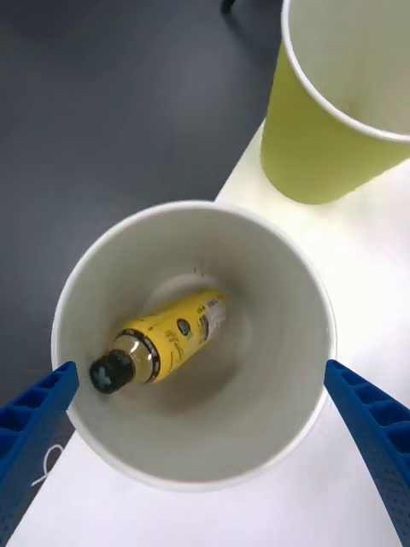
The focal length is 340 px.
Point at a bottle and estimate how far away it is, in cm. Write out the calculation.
Location: (155, 346)
Edge pixels: (147, 315), (171, 371)
Size in pixels = √((171 - 147)² + (371 - 315)²) = 61 px
True size ≈ 5.7 cm
Distance from the camera = focal length · true size / size in pixels = 340 · 5.7 / 61 = 31.8 cm
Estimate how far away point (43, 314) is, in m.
1.218
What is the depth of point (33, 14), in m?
1.387
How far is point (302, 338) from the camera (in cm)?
28.8
